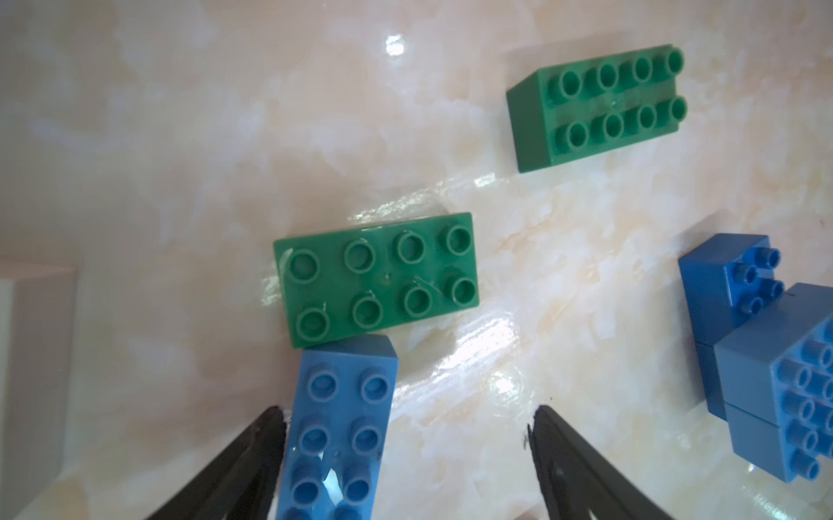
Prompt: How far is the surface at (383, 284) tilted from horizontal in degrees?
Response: 1

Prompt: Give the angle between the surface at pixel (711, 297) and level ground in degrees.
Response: 89

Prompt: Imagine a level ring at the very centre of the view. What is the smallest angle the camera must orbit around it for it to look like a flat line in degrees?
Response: 72

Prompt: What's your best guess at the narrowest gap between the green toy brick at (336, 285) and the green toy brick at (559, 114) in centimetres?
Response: 4

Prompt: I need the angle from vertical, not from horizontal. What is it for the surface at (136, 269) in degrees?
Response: 90

